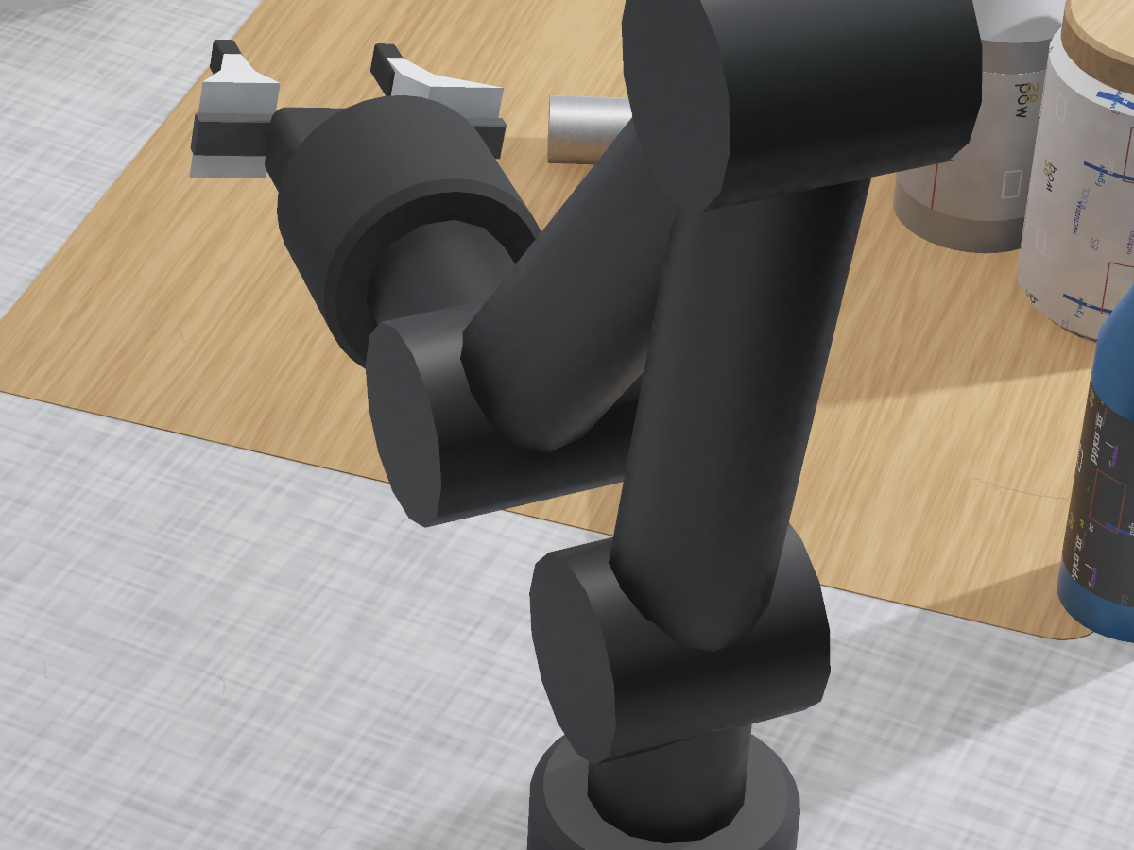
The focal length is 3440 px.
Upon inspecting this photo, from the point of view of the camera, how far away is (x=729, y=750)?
994mm

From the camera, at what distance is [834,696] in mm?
1116

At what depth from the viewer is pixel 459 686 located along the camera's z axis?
3.650 ft

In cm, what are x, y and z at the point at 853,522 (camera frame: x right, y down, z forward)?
(9.9, 3.4, 118.9)

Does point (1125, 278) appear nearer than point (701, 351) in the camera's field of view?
No

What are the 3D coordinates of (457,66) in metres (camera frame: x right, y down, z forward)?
(-0.045, -0.148, 1.423)

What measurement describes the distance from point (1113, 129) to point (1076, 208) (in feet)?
0.13

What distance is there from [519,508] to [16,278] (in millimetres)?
230

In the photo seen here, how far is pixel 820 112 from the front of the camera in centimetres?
80.7

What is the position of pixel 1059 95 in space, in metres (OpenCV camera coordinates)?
(0.177, -0.119, 1.238)

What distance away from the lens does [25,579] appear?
1.15 metres

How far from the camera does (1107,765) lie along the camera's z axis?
109.5cm

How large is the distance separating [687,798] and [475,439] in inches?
4.77

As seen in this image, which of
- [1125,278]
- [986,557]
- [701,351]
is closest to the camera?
[701,351]

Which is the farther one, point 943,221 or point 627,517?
point 943,221

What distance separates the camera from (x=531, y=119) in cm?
139.2

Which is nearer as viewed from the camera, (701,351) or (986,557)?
(701,351)

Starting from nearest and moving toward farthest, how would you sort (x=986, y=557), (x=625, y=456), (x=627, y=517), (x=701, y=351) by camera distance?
(x=701, y=351)
(x=627, y=517)
(x=625, y=456)
(x=986, y=557)

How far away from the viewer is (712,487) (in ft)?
2.99

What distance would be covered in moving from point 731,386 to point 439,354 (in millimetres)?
136

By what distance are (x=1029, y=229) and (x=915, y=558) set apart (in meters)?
0.17

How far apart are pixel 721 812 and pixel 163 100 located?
0.50 metres

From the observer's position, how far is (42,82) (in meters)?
1.40
